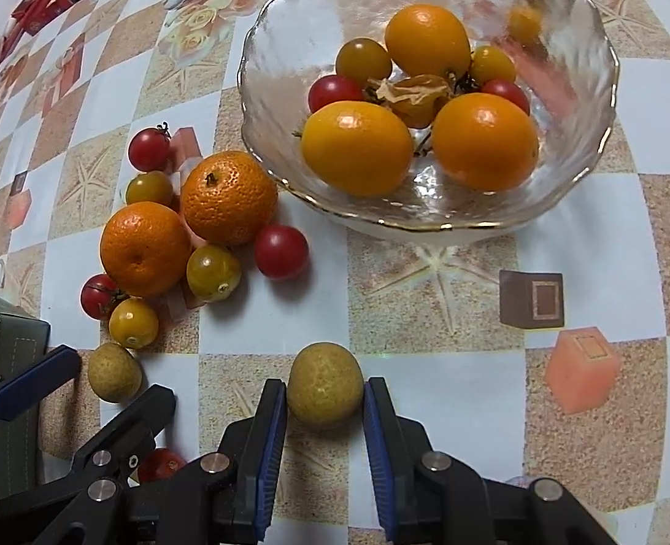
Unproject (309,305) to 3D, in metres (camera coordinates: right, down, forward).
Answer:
(-0.009, 0.012, 0.139)

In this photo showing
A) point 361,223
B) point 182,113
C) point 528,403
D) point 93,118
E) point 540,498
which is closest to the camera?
point 540,498

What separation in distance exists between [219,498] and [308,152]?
0.102 m

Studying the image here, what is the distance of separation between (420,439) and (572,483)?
7.3 centimetres

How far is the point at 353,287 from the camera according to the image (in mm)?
137

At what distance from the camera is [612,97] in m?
0.080

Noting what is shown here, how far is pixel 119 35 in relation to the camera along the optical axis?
223mm

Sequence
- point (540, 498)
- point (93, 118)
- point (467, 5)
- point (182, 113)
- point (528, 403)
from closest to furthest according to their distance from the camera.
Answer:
point (540, 498)
point (528, 403)
point (467, 5)
point (182, 113)
point (93, 118)

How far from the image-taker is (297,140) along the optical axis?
0.126 meters

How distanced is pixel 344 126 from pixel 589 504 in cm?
15.9

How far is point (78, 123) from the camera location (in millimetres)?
208

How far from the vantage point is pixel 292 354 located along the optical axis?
0.137 m

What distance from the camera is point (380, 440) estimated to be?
8.7 cm

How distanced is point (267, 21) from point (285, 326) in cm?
11.7

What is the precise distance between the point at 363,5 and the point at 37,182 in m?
0.247

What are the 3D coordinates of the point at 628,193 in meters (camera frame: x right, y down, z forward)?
(0.119, -0.034, 0.116)

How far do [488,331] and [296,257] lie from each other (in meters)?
0.072

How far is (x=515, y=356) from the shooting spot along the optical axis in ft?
0.386

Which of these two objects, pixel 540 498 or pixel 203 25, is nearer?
pixel 540 498

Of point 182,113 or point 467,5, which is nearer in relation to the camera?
point 467,5

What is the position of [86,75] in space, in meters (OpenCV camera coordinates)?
(-0.195, -0.162, 0.223)

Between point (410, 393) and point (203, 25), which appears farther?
point (203, 25)

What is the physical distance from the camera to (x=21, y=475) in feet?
0.476
